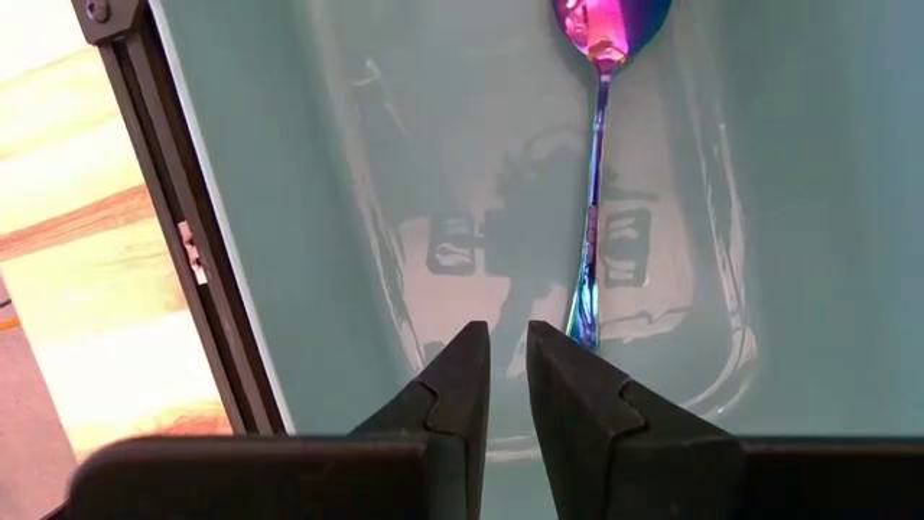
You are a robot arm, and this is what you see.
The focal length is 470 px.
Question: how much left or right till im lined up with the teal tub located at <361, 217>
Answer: 5.5 centimetres to the left

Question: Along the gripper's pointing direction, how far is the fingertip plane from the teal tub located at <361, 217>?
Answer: 9.6 centimetres

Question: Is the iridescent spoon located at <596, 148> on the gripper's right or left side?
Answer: right

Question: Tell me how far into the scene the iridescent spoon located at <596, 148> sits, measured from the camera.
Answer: 18.1 centimetres

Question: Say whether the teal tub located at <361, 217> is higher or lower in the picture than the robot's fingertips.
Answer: higher

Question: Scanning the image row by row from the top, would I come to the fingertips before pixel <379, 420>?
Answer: yes

